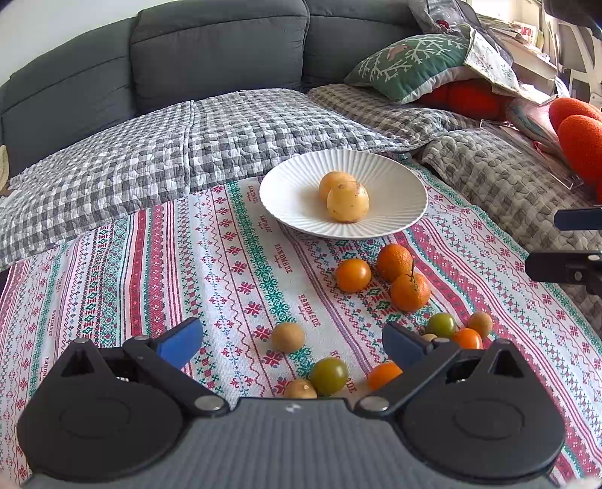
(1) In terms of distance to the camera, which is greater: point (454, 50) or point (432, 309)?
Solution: Point (454, 50)
